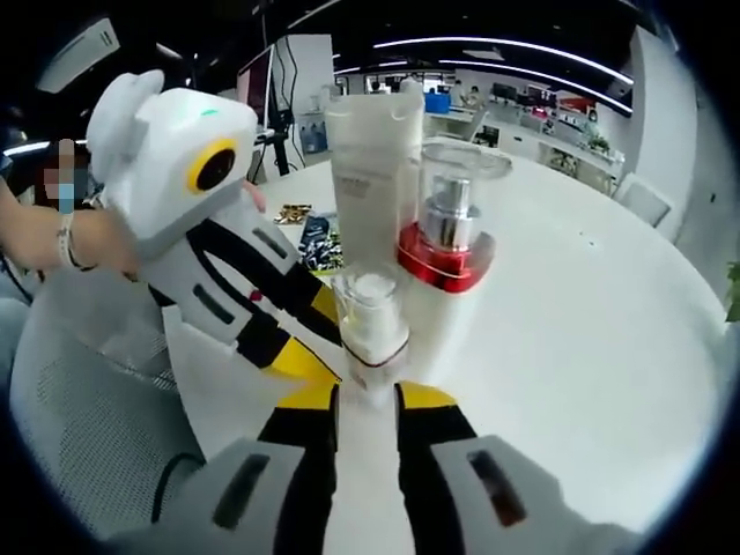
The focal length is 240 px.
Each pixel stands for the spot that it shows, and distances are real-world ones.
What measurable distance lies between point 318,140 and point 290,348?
4088mm

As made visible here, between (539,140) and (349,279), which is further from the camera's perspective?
(539,140)

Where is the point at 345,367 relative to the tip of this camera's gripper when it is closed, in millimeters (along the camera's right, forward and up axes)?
(-30, 65, -20)

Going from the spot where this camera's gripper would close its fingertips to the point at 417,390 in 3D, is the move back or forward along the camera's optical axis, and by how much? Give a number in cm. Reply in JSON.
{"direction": "back", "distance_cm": 2.8}

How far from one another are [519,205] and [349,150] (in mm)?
447

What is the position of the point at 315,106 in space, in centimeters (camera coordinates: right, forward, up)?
(-88.4, 330.3, 285.5)

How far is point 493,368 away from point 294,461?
0.611 ft

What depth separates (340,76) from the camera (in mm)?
4067

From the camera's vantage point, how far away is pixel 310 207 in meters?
0.421

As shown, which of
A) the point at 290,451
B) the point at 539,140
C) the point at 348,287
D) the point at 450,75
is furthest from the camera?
the point at 450,75

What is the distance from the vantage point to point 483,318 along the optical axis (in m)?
0.220

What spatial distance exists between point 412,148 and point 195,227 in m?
0.116

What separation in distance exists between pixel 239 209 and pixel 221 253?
0.029m

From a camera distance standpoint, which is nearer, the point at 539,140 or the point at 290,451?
the point at 290,451

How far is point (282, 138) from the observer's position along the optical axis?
0.575 metres

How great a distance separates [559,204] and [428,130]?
2.326 m

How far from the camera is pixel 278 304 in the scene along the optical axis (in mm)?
147

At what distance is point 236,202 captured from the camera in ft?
0.422

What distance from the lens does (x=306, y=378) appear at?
0.391 ft

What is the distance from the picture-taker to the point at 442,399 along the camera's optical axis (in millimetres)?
86

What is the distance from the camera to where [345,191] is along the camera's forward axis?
123 mm

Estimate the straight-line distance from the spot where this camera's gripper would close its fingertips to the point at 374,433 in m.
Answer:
0.063

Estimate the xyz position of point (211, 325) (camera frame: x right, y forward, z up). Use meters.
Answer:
(-0.075, 0.098, -0.024)

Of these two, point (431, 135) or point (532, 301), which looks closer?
point (532, 301)

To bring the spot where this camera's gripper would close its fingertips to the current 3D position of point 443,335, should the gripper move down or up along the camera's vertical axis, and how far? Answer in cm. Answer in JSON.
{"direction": "up", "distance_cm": 2.7}

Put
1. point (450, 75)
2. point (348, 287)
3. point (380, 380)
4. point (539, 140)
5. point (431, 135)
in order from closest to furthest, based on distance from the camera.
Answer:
point (348, 287), point (380, 380), point (539, 140), point (431, 135), point (450, 75)

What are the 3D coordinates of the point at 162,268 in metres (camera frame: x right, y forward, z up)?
(-0.100, 0.088, 0.004)
